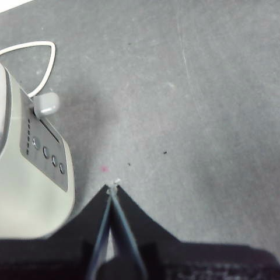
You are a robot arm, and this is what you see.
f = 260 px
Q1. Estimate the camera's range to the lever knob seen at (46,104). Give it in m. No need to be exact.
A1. Around 0.28 meters

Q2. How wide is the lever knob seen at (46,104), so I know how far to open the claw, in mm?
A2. Around 28 millimeters

